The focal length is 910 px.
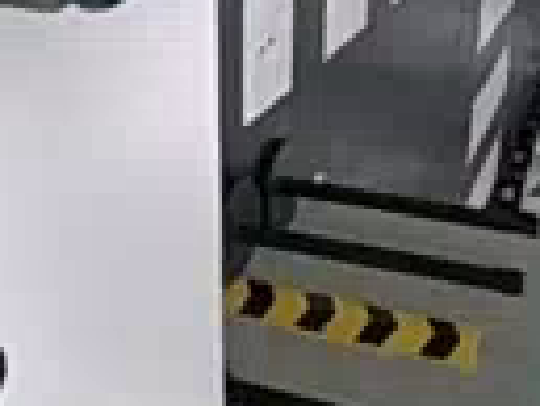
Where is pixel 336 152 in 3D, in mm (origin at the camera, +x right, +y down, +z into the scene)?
(284, -214, 3784)

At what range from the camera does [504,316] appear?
9.163 ft

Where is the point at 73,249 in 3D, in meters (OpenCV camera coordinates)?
(-0.123, 0.027, 0.596)

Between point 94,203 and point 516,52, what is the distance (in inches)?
374.01

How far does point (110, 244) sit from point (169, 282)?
103 mm

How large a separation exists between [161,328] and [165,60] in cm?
21.3

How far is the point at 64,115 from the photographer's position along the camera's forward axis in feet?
1.816

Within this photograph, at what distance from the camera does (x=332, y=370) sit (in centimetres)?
283.8

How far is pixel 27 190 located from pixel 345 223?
113.64 inches

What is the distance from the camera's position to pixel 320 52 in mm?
3340

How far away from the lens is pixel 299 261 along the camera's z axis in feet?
9.781

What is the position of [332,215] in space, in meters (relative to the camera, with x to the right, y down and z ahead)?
(0.240, 0.041, 3.416)

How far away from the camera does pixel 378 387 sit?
2.795 metres

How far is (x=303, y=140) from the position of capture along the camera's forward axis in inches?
132.51

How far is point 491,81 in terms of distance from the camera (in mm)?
7904

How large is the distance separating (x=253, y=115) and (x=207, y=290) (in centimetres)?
207.6

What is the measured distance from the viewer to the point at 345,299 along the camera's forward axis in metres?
2.764
